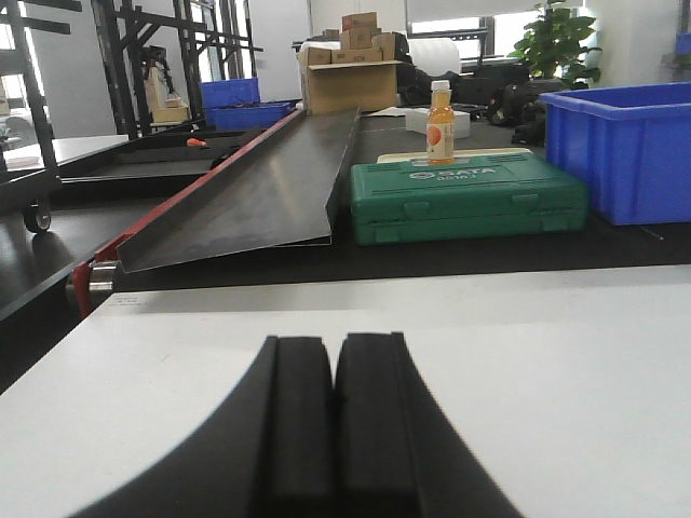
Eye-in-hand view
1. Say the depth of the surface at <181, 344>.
About 634 millimeters
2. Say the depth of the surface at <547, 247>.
About 769 millimeters
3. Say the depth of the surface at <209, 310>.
About 720 millimeters
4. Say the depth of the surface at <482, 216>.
About 776 millimeters
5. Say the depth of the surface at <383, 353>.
About 105 millimeters
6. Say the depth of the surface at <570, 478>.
About 393 millimeters
